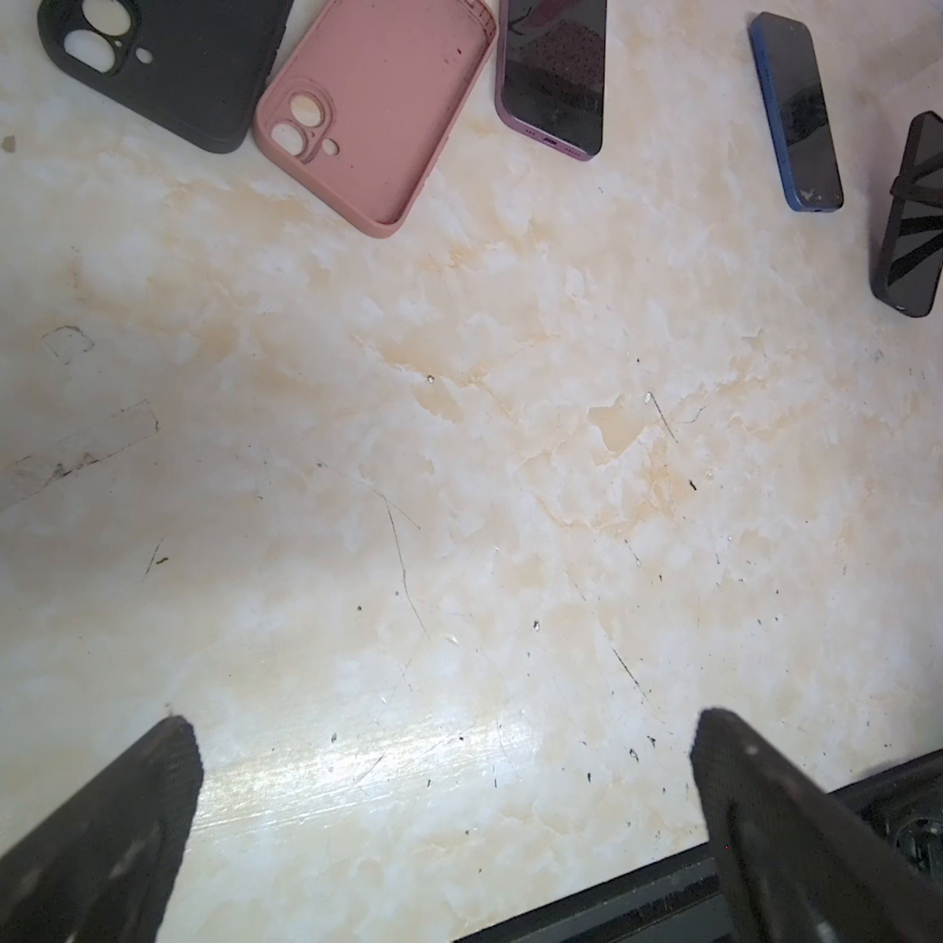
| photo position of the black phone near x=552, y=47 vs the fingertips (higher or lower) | higher |
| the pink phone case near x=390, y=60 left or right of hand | left |
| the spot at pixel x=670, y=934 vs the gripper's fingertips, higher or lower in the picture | lower |
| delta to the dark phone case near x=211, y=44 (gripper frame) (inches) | left by 3.7, up by 5.2, forward by 8.2 |
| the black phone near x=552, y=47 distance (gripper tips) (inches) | 13.7 |
